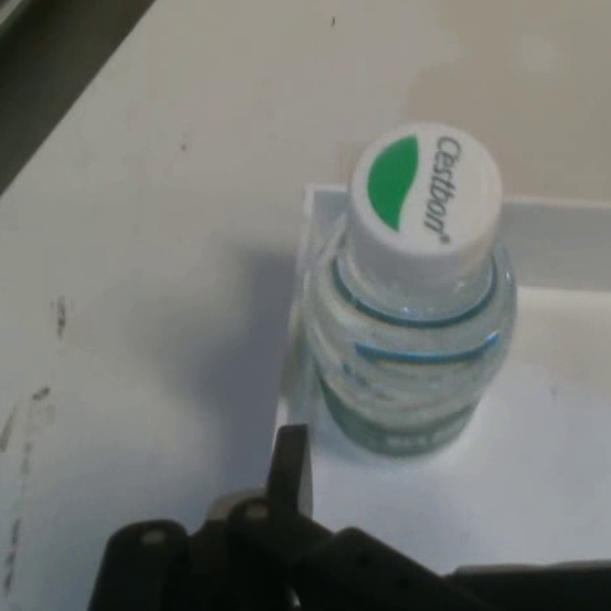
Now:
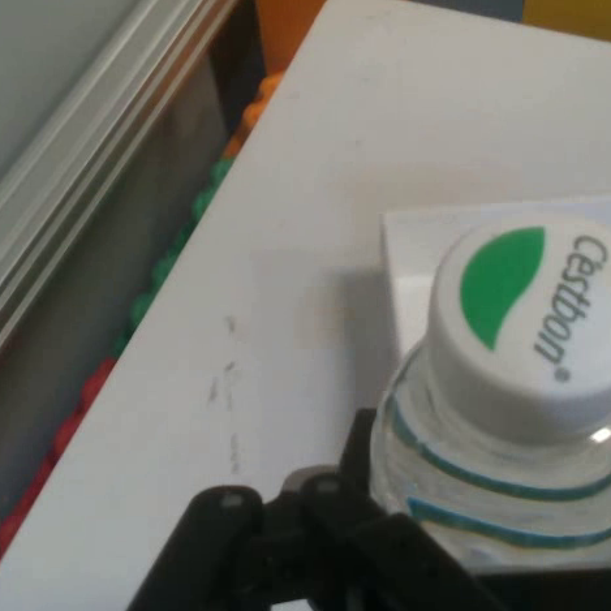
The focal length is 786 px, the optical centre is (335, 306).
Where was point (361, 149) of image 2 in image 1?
[347, 42]
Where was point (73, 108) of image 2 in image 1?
out of view
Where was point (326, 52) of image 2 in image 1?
out of view
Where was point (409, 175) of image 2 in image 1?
[415, 99]
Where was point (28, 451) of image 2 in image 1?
out of view
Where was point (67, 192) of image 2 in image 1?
out of view
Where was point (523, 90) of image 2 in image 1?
out of view
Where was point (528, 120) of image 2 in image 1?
out of view
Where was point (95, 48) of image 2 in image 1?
out of view
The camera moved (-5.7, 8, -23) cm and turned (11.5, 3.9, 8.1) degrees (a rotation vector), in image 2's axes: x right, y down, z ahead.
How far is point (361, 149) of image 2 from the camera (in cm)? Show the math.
In image 1: (347, 42)
Lens distortion: small
With the camera's turn undone = (347, 42) rotated by (-11.5, -3.9, -8.1) degrees = (269, 212)
Shift in x = 269 − 361 = -92 px
Pixels from centre = 269 − 335 = -66 px
Depth = (focal length × move right − pixels from centre × move ahead) ÷ shift = (786 × (-5.7) − (-66) × (-23)) ÷ (-92) = (-4480.2 − 1518) ÷ (-92) = -5998.2 ÷ (-92) = 65.2 cm
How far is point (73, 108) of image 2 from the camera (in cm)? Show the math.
In image 1: out of view, so can't triangulate
Depth ≈ 67.0 cm
